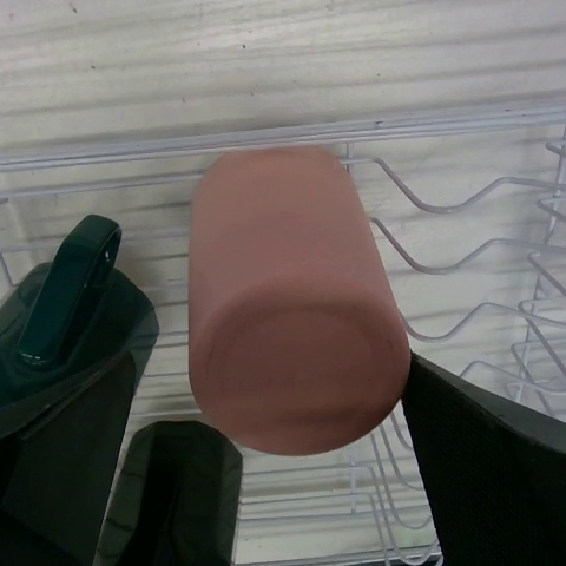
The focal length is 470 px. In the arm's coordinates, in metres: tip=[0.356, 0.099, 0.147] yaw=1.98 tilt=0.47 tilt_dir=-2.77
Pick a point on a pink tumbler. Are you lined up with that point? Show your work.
Pink tumbler: at (300, 347)
Where the gripper would land: (262, 346)
Offset right in the picture ≈ 0.010 m
Offset up in the picture ≈ 0.014 m
Picture right, in the arm's axes = (cos(yaw), sin(yaw)) = (cos(1.98), sin(1.98)) = (-0.398, 0.917)
Picture up, in the arm's axes = (-sin(yaw), cos(yaw)) = (-0.917, -0.398)
Move = offset right · picture right + offset up · picture up = 0.010 · (-0.398, 0.917) + 0.014 · (-0.917, -0.398) = (-0.017, 0.004) m
New position = tip + move = (0.356, 0.099) + (-0.017, 0.004) = (0.339, 0.103) m
Distance to move = √((-0.017)² + 0.004²) = 0.017 m
Lined up (within 0.02 m)? 0.017 < 0.02, so yes
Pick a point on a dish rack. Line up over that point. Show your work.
Dish rack: at (509, 268)
Where the gripper would land: (262, 346)
Offset right in the picture ≈ 0.156 m
Offset up in the picture ≈ -0.025 m (measured in the arm's xy plane; from this camera angle, the point appears above the landing spot)
Picture right, in the arm's axes = (cos(yaw), sin(yaw)) = (cos(1.98), sin(1.98)) = (-0.398, 0.917)
Picture up, in the arm's axes = (-sin(yaw), cos(yaw)) = (-0.917, -0.398)
Move = offset right · picture right + offset up · picture up = 0.156 · (-0.398, 0.917) + (-0.025) · (-0.917, -0.398) = (-0.039, 0.153) m
New position = tip + move = (0.356, 0.099) + (-0.039, 0.153) = (0.317, 0.252) m
Distance to move = √((-0.039)² + 0.153²) = 0.158 m
Already lined up (within 0.02 m)? 0.158 ≥ 0.02, so no
